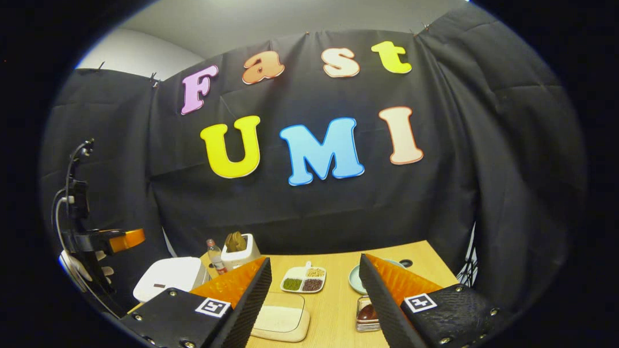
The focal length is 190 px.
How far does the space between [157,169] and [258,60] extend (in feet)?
3.10

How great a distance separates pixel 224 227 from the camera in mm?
878

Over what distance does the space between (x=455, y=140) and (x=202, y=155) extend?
1.28 metres

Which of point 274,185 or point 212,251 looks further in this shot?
point 274,185

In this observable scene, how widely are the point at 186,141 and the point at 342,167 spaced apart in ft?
2.80

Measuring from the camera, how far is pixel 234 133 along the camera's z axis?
2.759ft

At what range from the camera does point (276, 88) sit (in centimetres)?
81.6

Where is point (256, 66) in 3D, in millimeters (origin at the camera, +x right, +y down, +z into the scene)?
(-286, -659, 814)

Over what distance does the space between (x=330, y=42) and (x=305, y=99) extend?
45.7 centimetres

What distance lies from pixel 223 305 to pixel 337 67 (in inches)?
40.10

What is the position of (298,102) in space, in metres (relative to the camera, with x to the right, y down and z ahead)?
(-0.053, -0.380, 0.815)

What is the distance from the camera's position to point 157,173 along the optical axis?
88.0cm

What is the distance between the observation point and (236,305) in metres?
0.07

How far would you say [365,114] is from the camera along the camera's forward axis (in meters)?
0.79

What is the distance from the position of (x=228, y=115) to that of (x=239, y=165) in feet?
1.00

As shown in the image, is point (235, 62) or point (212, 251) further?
point (235, 62)

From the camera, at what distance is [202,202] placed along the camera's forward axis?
0.88 m

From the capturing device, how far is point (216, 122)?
843mm

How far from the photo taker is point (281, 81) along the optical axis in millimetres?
812

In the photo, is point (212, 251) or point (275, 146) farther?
point (275, 146)

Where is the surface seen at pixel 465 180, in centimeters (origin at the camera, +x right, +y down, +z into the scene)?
(74.1, 2.2, 65.2)
